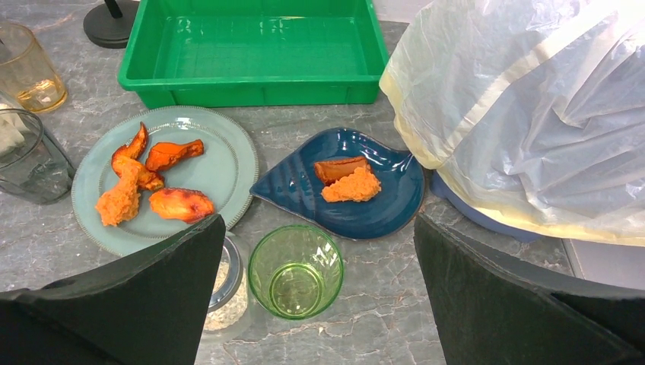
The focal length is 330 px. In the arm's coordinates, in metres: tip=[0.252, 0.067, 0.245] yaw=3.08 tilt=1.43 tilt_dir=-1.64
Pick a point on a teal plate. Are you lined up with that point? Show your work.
Teal plate: pixel (220, 172)
Where the gripper would land if lowered straight down: (306, 312)
Gap right in the picture ≈ -0.115 m
Gap up in the picture ≈ 0.167 m
Picture right, in the arm's axes = (cos(yaw), sin(yaw)) = (cos(3.08), sin(3.08)) = (-0.998, 0.062)
Picture up, in the arm's axes = (-sin(yaw), cos(yaw)) = (-0.062, -0.998)
Move = gap right × picture right + gap up × picture up = -0.115 × (-0.998, 0.062) + 0.167 × (-0.062, -0.998) = (0.104, -0.174) m
Goal = tip + move = (0.252, 0.067) + (0.104, -0.174) = (0.356, -0.107) m
Length of the move = √(0.104² + (-0.174)²) = 0.203 m
Lined up (within 0.02 m)? 0.203 ≥ 0.02, so no
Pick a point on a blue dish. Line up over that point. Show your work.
Blue dish: pixel (290, 186)
Where the gripper would land if lowered straight down: (306, 312)
Gap right in the picture ≈ -0.024 m
Gap up in the picture ≈ 0.146 m
Picture right, in the arm's axes = (cos(yaw), sin(yaw)) = (cos(3.08), sin(3.08)) = (-0.998, 0.062)
Picture up, in the arm's axes = (-sin(yaw), cos(yaw)) = (-0.062, -0.998)
Move = gap right × picture right + gap up × picture up = -0.024 × (-0.998, 0.062) + 0.146 × (-0.062, -0.998) = (0.015, -0.147) m
Goal = tip + move = (0.252, 0.067) + (0.015, -0.147) = (0.267, -0.080) m
Length of the move = √(0.015² + (-0.147)²) = 0.148 m
Already lined up (within 0.02 m)? 0.148 ≥ 0.02, so no
